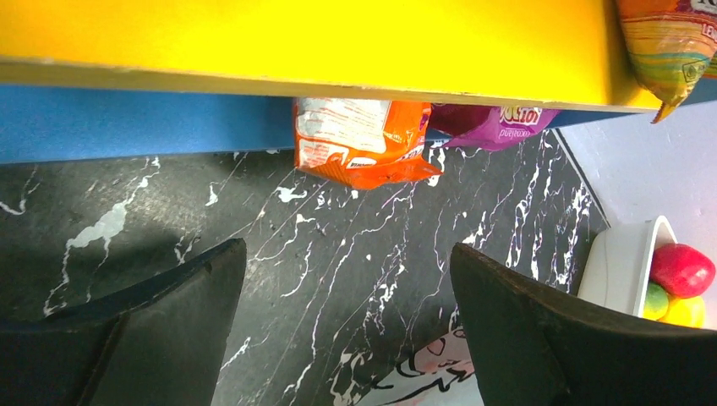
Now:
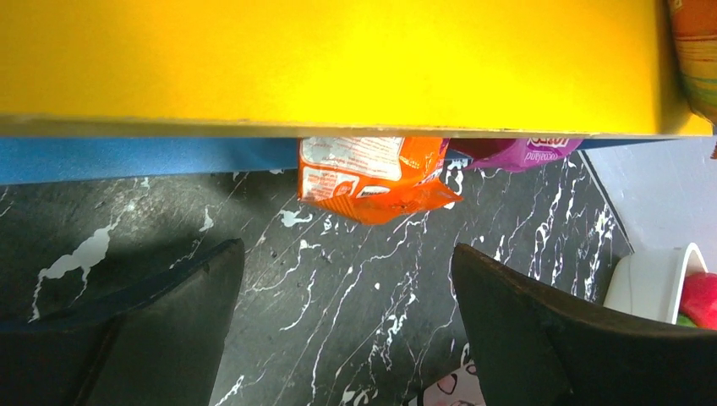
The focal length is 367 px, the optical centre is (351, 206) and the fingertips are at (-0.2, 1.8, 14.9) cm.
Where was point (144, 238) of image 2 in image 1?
[156, 212]
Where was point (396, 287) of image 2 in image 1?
[386, 258]
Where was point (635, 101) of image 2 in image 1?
[589, 76]
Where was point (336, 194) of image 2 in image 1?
[328, 162]
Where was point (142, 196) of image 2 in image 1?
[154, 174]
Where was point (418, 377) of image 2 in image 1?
[409, 342]
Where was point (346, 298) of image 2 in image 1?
[340, 268]
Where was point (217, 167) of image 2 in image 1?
[220, 147]
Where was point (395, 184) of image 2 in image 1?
[380, 157]
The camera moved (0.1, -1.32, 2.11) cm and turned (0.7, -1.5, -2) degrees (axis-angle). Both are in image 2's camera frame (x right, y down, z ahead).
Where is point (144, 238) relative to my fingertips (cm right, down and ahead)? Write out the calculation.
Match in image 1: (156, 212)
Lens distortion: small
Without the rotation = (156, 212) rotated by (-0.7, 1.5, 2) degrees = (168, 210)
Parallax in y = 210 - 238 = -28 px
Pixels from centre = 210 - 206 = 4 px
Depth = (focal length · move down - pixels from centre · move ahead) / parallax = (367 · (-1.32) - 4 · 2.11) / (-28) = (-484.44 - 8.44) / (-28) = -492.88 / (-28) = 17.6 cm
Right of the camera ≈ -10.1 cm
Down from the camera ≈ 1.6 cm
From the fingertips = (right, down, depth) - fingertips = (-10.1, 1.6, 17.6) - (-0.2, 1.8, 14.9) = (-9.9, -0.2, 2.7) cm
If I closed now, would that point be between the fingertips? no
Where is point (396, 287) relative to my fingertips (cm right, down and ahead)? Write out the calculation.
Match in image 1: (386, 258)
Lens distortion: small
Without the rotation = (386, 258) rotated by (-0.7, 1.5, 2) degrees = (394, 264)
Parallax in y = 264 - 287 = -23 px
Pixels from centre = 264 - 206 = 58 px
Depth = (focal length · move down - pixels from centre · move ahead) / parallax = (367 · (-1.32) - 58 · 2.11) / (-23) = (-484.44 - 122.38) / (-23) = -606.82 / (-23) = 26.4 cm
Right of the camera = (x - centre x) · depth / focal length = (396 - 351) · 26.4 / 367 = 3.2 cm
Down from the camera = (y - centre y) · depth / focal length = (287 - 206) · 26.4 / 367 = 5.8 cm
From the fingertips = (right, down, depth) - fingertips = (3.2, 5.8, 26.4) - (-0.2, 1.8, 14.9) = (3.4, 4.0, 11.5) cm
If I closed now, would that point be between the fingertips? no
